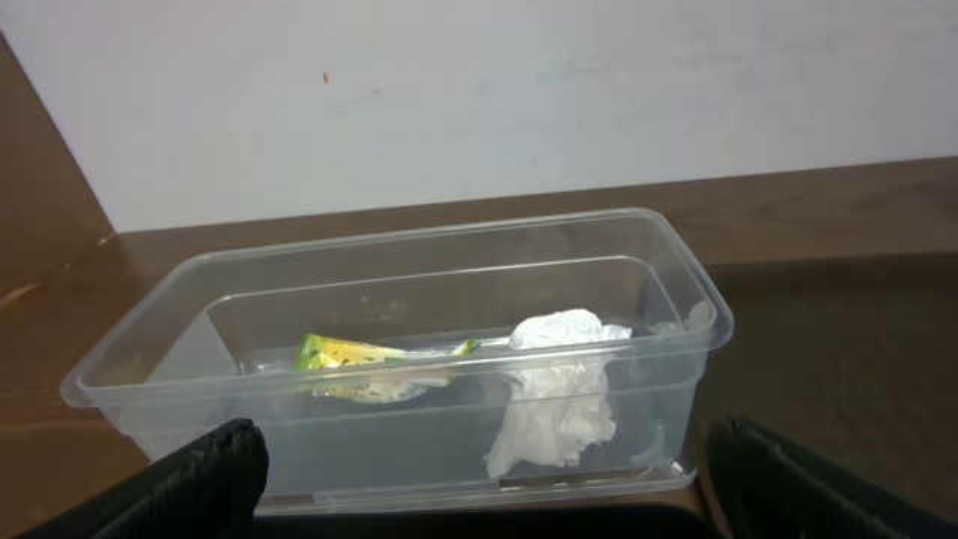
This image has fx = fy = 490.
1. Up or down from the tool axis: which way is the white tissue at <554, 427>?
The gripper should go down.
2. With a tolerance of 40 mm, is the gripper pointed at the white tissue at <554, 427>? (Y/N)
N.
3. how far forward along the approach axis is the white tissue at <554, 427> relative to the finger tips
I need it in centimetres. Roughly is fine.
11 cm along the approach axis.
